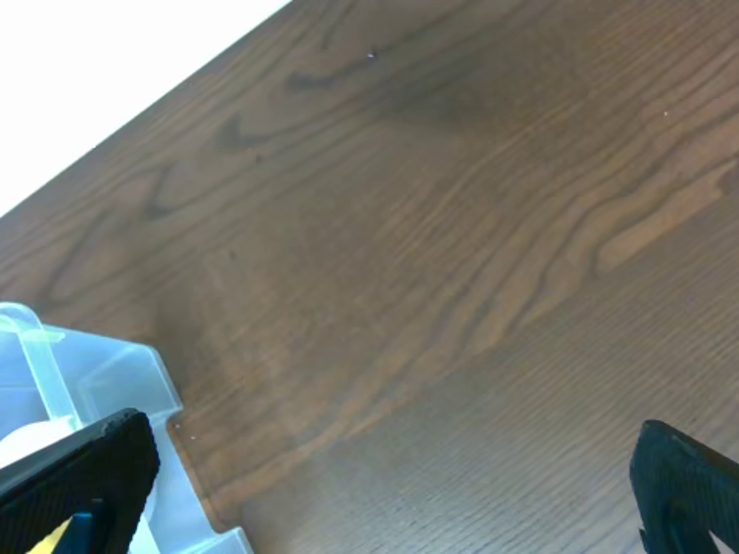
- what's the side-to-side gap from the fingers to the container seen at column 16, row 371
[1] 27 centimetres to the left
[2] 27 centimetres to the right
- [1]
- Along the line the hand is pointing, how far ahead of the fingertips does the container lie?
[1] 39 centimetres
[2] 22 centimetres
- [2]
